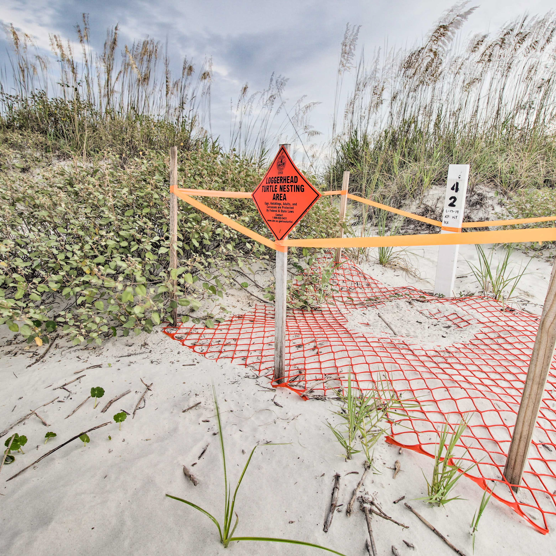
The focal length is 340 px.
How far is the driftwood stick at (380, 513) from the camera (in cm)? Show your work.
Edges: (362, 495), (404, 528)
Real size ≈ 20.9 cm
Apparent size = √((404 - 362)² + (528 - 495)²) = 53 px
Distance from the camera = focal length × real size / apparent size = 340 × 20.9 / 53 = 134.1 cm
